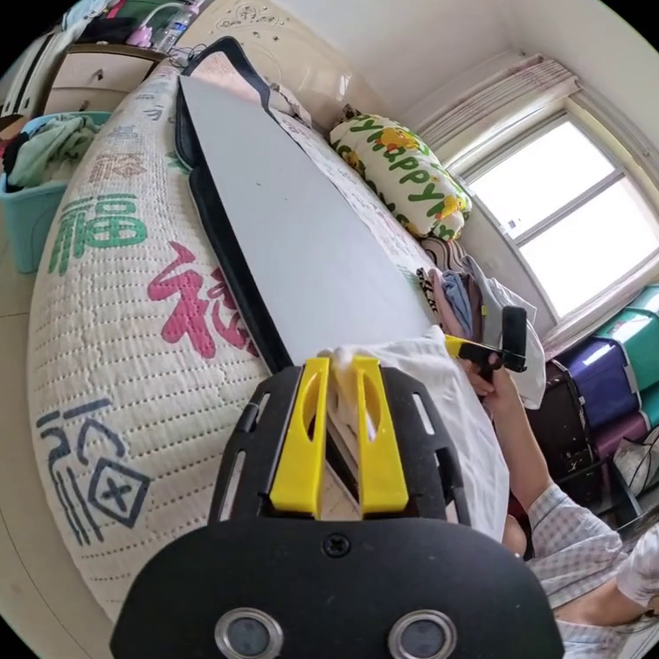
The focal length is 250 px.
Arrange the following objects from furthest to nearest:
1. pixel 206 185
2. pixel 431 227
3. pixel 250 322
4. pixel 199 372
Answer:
pixel 431 227 → pixel 206 185 → pixel 250 322 → pixel 199 372

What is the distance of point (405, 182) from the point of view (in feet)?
4.397

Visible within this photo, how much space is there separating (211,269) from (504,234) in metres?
2.134

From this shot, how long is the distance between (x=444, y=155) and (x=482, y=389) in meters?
2.142

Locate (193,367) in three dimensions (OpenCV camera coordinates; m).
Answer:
(-0.093, 0.024, 0.152)

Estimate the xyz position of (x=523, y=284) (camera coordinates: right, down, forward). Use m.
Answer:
(1.450, -0.377, 1.474)

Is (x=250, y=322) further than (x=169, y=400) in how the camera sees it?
Yes

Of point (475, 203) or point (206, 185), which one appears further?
point (475, 203)

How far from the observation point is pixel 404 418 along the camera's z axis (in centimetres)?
8.1

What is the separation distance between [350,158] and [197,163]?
153.2 cm

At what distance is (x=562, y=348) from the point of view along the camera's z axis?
1.129 m

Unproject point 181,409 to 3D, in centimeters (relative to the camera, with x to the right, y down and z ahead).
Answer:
(-9.2, 4.7, 13.1)

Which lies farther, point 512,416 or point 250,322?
point 512,416

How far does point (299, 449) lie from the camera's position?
7.2 centimetres

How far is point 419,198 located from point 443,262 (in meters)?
0.450

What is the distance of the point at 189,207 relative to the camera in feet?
0.782

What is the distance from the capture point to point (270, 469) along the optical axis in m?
0.066

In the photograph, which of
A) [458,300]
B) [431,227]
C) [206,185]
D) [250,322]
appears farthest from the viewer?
[431,227]

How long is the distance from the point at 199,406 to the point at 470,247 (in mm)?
2087

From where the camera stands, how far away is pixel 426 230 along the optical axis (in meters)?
1.445

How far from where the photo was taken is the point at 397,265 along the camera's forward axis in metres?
0.667

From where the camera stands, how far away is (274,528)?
0.045 metres

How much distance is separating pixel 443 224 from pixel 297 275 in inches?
59.23
